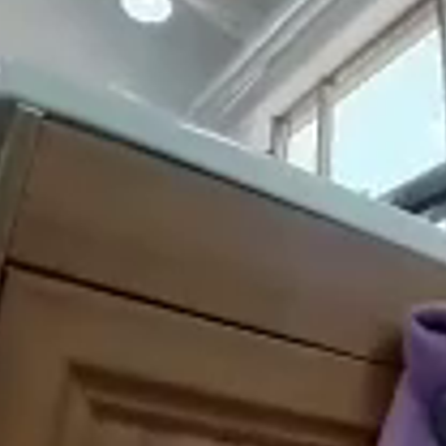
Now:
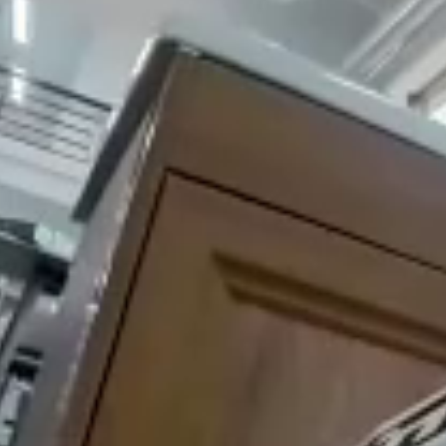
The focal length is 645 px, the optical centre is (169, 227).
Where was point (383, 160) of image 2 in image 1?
[240, 218]
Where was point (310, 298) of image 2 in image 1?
[182, 397]
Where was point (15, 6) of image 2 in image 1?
out of view
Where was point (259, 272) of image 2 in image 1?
[118, 373]
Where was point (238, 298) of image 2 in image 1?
[94, 406]
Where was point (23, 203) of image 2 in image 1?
out of view
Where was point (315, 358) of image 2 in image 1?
out of view
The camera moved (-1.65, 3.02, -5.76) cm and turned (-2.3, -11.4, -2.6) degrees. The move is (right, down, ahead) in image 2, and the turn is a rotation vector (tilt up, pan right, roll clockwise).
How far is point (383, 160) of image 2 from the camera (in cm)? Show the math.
In image 1: (240, 218)
Lens distortion: too large to triangulate
Depth ≈ 37.9 cm
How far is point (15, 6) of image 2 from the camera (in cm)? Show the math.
In image 1: out of view, so can't triangulate
Depth ≈ 727.3 cm
